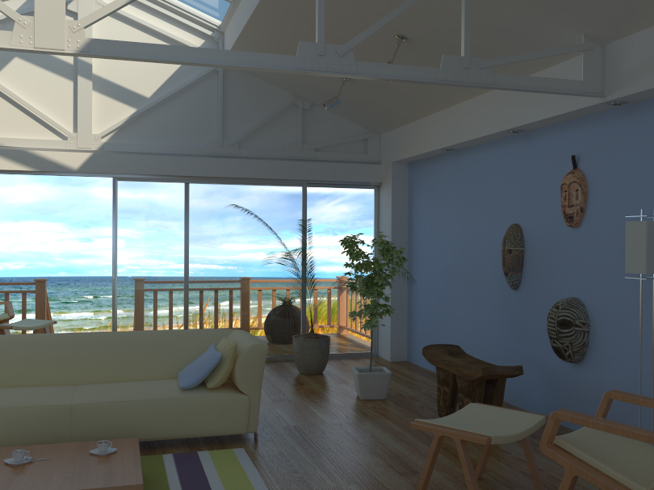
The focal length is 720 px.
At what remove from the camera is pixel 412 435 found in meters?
4.87

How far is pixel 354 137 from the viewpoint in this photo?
26.6 ft

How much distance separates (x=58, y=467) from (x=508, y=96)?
405 centimetres

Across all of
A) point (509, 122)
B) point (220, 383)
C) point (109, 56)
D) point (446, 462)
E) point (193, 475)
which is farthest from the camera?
point (509, 122)

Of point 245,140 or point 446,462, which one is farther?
point 245,140

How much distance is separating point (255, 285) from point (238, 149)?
1481 mm

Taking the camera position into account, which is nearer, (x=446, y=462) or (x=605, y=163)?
(x=446, y=462)

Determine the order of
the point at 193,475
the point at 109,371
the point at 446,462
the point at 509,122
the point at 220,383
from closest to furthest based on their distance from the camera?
the point at 193,475 → the point at 446,462 → the point at 220,383 → the point at 109,371 → the point at 509,122

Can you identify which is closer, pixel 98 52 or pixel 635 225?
pixel 98 52

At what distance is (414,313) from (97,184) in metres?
8.17

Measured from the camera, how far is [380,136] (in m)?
8.20

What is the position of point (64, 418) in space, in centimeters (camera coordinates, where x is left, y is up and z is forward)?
(157, -104, 433)

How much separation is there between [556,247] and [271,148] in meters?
3.68

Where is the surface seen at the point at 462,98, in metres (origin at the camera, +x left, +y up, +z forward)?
(-1.17, 1.27, 6.18)

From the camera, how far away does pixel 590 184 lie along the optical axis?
15.9 feet

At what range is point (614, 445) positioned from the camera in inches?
127

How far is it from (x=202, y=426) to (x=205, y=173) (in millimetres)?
3632

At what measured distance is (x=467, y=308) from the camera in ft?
21.6

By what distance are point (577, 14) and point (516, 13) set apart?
0.40m

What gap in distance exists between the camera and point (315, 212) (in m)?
8.07

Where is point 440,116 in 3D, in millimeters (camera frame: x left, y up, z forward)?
(-1062, 1201, 6685)

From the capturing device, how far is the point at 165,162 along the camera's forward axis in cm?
749

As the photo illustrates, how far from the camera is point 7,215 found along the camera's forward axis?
13097 millimetres
